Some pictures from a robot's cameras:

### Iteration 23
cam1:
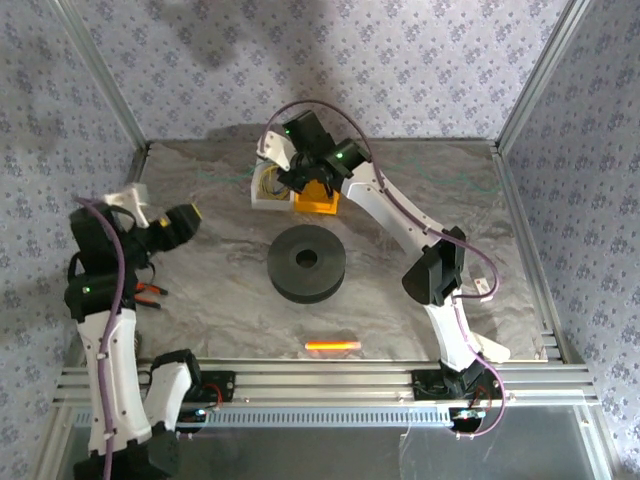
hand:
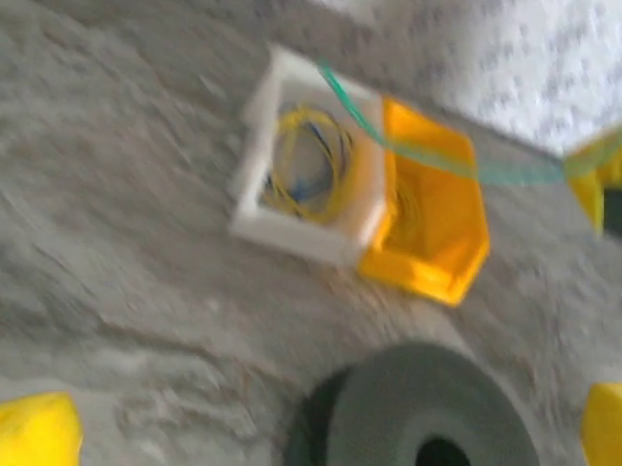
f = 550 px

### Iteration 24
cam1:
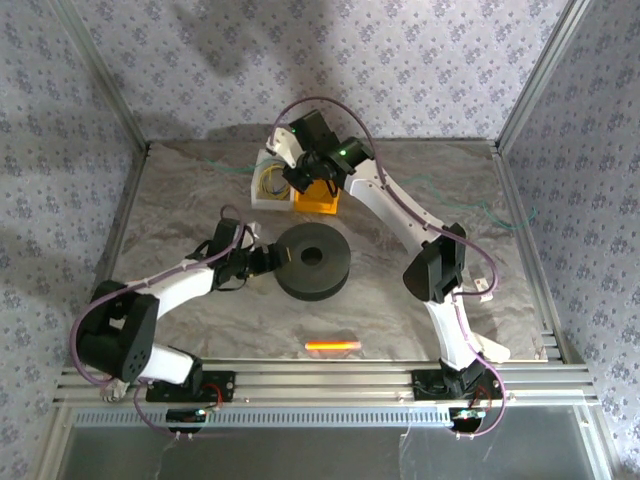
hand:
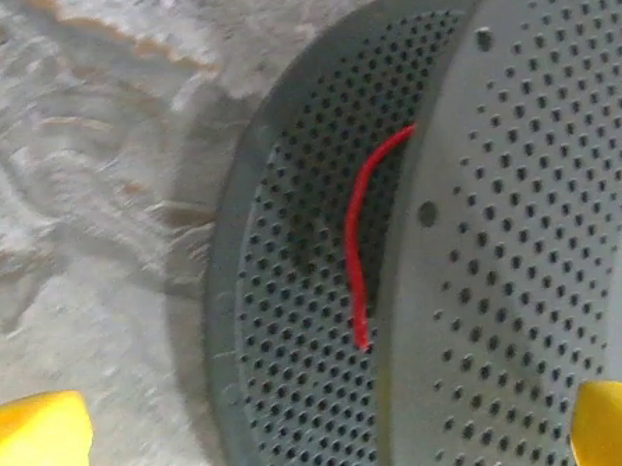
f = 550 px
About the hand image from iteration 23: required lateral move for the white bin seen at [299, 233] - Left.
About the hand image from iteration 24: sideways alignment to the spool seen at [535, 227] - Right: 3.4cm.
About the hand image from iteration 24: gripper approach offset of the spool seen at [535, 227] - 1.2cm.
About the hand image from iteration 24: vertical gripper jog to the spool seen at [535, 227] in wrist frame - Up: 3.0cm.
